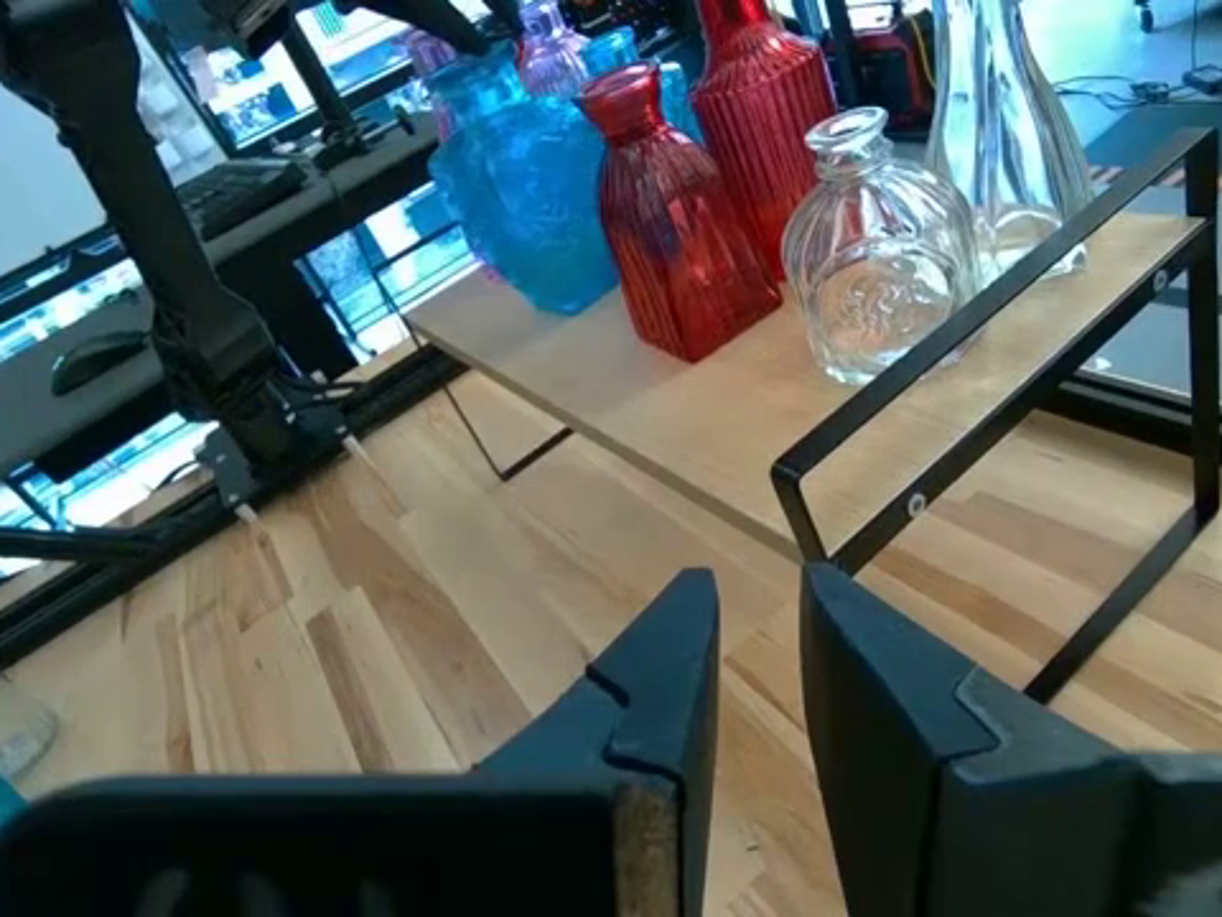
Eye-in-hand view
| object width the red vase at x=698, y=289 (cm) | 5.2 |
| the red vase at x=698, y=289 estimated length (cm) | 11.3 |
